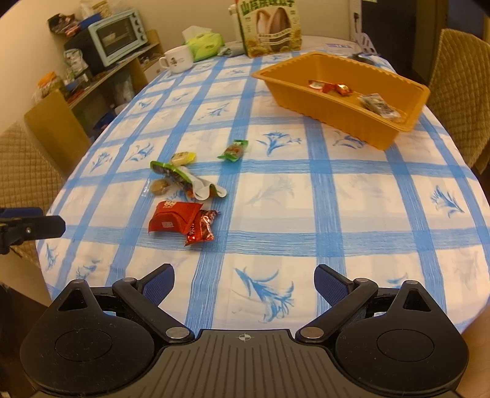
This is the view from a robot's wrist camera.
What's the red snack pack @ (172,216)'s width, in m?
0.034 m
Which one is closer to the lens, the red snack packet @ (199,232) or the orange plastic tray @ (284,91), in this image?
the red snack packet
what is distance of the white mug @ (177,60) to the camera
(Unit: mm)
597 mm
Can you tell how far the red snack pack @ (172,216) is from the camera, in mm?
244 mm
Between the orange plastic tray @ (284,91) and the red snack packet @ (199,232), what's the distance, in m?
0.263 m
